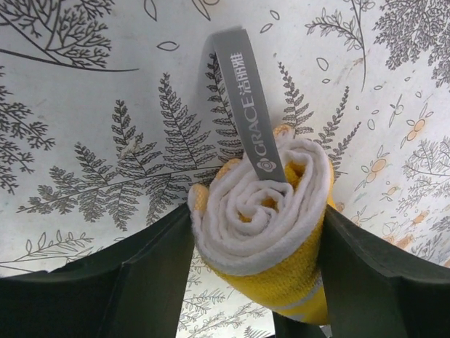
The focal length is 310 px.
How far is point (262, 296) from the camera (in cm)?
13.4
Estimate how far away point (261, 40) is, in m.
0.117
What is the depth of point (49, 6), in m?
0.082
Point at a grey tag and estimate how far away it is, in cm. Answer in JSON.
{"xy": [232, 42], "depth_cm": 10.9}
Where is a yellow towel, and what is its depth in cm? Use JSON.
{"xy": [257, 218], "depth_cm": 12.2}
